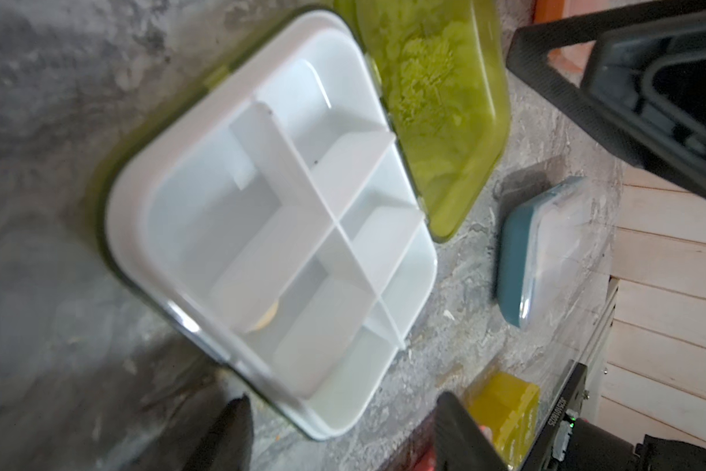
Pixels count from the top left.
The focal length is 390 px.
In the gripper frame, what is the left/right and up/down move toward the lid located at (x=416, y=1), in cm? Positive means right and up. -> [2.4, 8.3]
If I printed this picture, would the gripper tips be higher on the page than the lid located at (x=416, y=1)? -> no
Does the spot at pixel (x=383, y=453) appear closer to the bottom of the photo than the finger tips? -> yes
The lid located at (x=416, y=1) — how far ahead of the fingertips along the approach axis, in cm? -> 7.6
